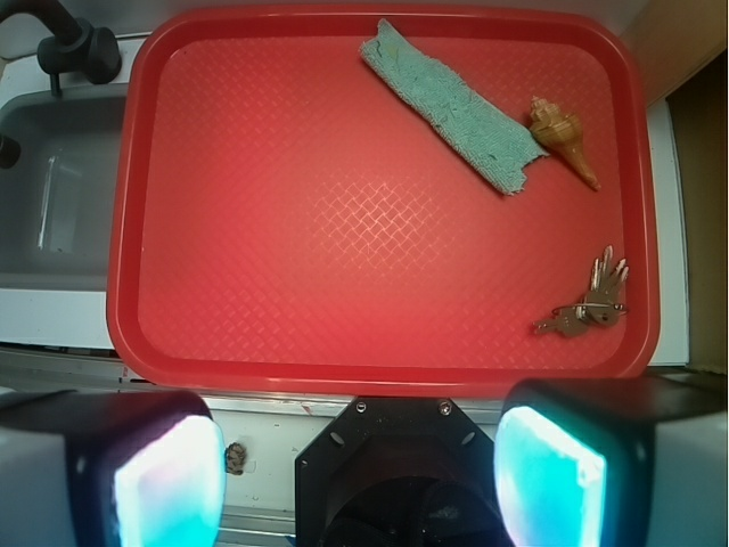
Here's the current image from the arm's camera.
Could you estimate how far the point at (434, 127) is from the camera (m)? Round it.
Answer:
0.30m.
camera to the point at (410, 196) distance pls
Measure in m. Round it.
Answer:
0.30m.
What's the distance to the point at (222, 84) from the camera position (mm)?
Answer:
314mm.
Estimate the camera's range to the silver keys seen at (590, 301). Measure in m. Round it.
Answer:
0.27m.
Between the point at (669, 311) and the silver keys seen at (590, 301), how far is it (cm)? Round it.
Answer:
8cm.
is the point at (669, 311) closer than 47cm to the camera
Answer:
Yes.
